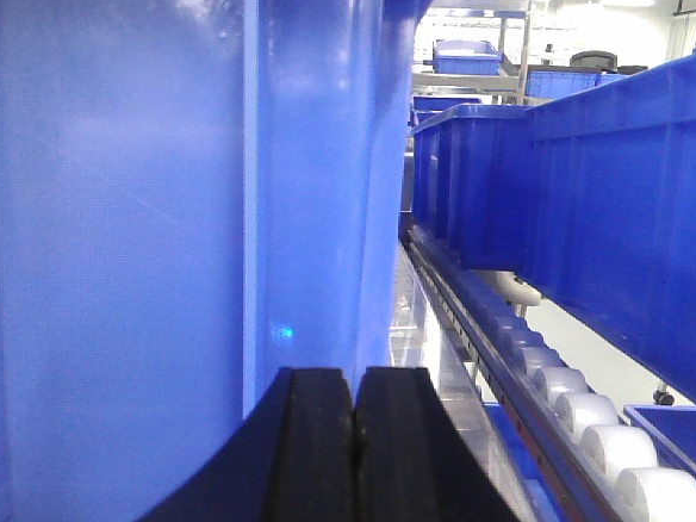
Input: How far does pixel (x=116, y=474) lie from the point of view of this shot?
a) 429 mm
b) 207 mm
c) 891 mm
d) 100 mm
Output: b
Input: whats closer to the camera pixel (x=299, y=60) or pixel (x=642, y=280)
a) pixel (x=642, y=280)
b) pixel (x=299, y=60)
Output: b
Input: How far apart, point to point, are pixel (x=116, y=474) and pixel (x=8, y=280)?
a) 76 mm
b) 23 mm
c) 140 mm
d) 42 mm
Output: a
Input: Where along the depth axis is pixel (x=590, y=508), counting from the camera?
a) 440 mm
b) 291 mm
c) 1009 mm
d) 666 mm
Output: b
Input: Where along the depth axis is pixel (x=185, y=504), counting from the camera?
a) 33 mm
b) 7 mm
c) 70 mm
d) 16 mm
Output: c
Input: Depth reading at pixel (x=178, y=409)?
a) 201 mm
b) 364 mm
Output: a
